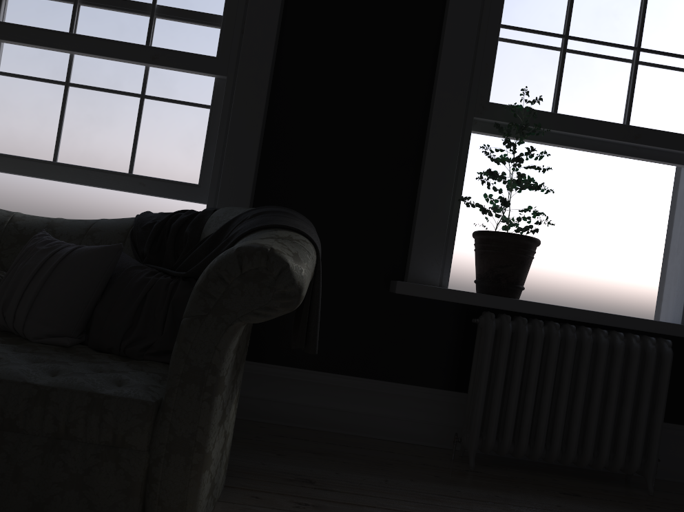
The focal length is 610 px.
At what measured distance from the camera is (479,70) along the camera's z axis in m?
3.50

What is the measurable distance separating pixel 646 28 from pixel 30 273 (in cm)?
350

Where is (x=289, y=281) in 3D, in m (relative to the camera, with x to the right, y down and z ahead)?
(-0.16, 0.08, 1.84)

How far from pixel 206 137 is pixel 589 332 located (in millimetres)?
2356

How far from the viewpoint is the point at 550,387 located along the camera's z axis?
10.4 feet

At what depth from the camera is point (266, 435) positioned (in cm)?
320

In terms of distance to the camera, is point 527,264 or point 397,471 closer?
point 397,471

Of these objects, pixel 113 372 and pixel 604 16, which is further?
pixel 604 16

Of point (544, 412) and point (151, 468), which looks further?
point (544, 412)

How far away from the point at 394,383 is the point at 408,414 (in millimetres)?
196

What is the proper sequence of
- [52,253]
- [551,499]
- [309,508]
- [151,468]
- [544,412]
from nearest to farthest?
[151,468] < [309,508] < [52,253] < [551,499] < [544,412]

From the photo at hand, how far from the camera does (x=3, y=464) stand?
182cm

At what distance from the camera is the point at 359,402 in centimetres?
350

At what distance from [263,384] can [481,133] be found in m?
1.92

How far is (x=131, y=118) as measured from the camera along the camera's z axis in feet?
11.5

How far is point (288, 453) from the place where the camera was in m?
2.94

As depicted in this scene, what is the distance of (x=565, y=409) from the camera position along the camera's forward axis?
3.17 m

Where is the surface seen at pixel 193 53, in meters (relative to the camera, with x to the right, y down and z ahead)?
(-0.83, -1.14, 3.45)

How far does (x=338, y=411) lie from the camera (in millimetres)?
3483

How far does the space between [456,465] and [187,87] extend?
256cm

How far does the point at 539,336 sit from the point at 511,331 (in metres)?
0.15

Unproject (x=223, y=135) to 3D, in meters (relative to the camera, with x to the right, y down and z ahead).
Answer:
(-0.66, -0.68, 3.44)

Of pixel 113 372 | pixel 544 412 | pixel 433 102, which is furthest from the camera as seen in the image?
pixel 433 102
